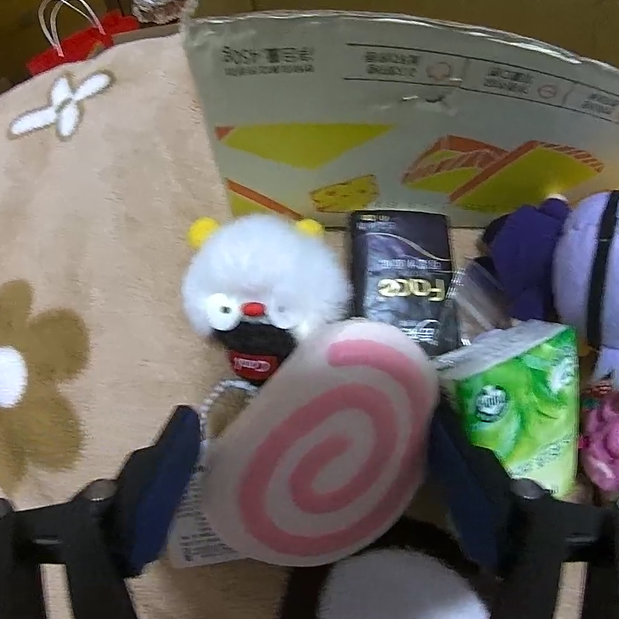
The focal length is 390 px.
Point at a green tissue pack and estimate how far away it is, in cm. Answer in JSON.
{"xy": [523, 403], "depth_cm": 10.6}
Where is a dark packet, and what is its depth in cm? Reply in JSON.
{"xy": [403, 271], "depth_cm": 15.5}
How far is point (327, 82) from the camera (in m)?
0.100
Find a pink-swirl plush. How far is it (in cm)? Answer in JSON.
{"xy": [325, 448], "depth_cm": 10.2}
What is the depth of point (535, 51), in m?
0.080
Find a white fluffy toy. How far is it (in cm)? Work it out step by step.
Pixel: (265, 278)
Edge pixels: (204, 336), (320, 238)
Size in pixels = √((320 − 204)² + (336 − 238)²) = 152 px
Physical size ≈ 5.6 cm
Distance = focal length × physical size / size in pixels = 390 × 5.6 / 152 = 14.4 cm
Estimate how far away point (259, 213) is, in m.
0.167
